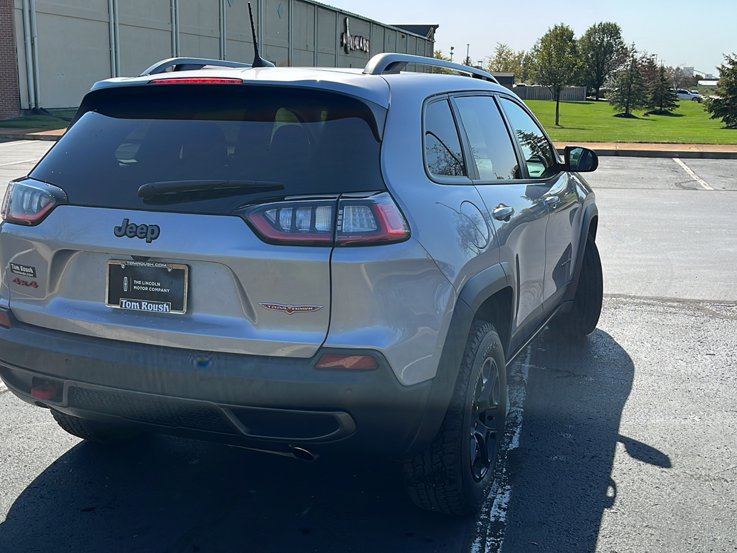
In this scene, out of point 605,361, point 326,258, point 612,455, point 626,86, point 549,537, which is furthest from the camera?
point 626,86

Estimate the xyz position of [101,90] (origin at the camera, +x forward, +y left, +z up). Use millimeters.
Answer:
(3471, 1100, 766)

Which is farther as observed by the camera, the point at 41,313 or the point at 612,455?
the point at 612,455

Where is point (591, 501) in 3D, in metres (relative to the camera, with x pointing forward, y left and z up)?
(3.72, -0.97, -0.97)

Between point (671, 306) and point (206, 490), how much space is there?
15.8ft

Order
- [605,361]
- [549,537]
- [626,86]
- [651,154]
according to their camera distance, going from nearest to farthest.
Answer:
[549,537] → [605,361] → [651,154] → [626,86]

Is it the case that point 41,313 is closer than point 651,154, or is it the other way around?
point 41,313

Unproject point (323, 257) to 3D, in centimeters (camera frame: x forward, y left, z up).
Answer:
(284, 15, 6)

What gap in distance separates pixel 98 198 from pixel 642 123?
41280 millimetres

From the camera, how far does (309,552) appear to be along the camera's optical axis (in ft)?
10.5

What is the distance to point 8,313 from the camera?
10.9ft

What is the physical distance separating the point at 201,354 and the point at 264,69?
1.28 metres

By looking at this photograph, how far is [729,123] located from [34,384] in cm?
4216

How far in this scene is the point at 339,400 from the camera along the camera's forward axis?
9.38 ft

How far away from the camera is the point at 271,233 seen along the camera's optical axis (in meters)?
2.87

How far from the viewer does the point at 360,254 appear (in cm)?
287

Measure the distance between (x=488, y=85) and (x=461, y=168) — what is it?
1.02 meters

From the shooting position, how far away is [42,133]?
2415 centimetres

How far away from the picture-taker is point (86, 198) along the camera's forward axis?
10.3ft

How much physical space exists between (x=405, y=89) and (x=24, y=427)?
263 centimetres

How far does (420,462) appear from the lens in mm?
3324

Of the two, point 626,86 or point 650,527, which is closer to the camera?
point 650,527

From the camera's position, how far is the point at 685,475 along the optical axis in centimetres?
400
